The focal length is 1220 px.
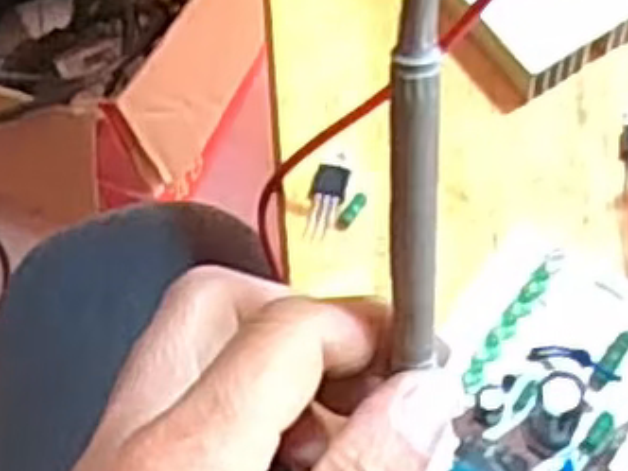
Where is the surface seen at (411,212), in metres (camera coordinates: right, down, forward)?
(0.021, -0.005, 0.258)

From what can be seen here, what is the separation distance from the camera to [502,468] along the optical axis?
276 mm

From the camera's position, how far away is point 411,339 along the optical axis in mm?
275

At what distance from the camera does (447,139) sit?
1.181 feet

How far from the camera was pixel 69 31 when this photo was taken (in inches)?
38.05

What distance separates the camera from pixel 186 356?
28.3 cm

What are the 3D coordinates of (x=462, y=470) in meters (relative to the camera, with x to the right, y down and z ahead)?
(0.034, 0.054, 0.277)

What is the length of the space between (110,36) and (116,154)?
17.3cm

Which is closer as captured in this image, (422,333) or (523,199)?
(422,333)

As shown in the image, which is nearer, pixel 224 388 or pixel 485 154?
pixel 224 388

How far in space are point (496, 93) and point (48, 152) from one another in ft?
2.16

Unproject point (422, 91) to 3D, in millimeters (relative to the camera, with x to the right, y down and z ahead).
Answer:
(21, -28, 240)

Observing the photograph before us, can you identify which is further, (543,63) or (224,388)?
(543,63)

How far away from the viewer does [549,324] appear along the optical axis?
329 mm

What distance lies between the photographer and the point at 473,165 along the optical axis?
35.6 centimetres

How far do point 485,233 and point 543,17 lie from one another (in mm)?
67

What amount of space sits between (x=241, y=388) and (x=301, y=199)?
0.10 metres

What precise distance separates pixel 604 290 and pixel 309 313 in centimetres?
9.9

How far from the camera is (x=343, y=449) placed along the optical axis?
267mm

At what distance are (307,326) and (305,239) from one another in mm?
81

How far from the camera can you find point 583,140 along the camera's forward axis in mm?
357
